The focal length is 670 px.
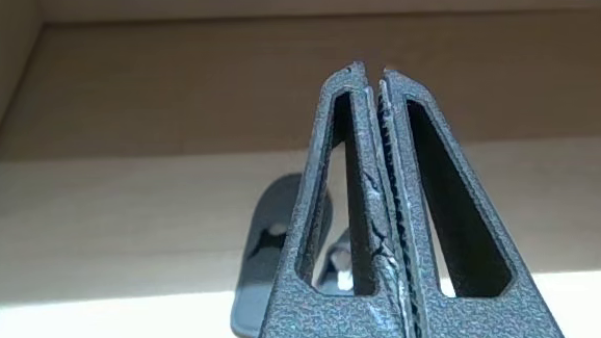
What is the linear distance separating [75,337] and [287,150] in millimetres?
416

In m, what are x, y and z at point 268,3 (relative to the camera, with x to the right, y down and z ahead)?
(-0.063, -0.332, 1.325)

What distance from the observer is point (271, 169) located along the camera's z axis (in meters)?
1.059

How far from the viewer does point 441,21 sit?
1.329 metres

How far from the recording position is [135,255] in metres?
0.949

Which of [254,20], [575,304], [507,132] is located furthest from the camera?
[254,20]

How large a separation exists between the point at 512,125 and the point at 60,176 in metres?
0.735

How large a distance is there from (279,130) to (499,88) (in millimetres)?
406

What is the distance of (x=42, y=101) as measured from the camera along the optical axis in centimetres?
117.6

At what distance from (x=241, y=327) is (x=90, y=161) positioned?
39.6 cm

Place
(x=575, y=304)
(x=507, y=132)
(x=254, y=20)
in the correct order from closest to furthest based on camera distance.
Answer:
(x=575, y=304) → (x=507, y=132) → (x=254, y=20)

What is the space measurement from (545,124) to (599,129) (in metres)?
0.090

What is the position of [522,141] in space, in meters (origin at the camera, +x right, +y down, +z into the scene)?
(0.365, -0.046, 1.091)

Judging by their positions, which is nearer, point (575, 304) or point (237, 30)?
point (575, 304)

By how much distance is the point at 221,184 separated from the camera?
1036 mm

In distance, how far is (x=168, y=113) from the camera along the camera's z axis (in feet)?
3.766

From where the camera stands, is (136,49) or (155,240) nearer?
(155,240)

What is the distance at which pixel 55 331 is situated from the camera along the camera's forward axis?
0.870 metres

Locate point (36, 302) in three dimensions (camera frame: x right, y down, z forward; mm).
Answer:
(-342, 171, 900)

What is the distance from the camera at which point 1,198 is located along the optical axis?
1.023 metres

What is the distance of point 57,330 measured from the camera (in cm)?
87.0

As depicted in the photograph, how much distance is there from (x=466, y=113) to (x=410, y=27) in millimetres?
271
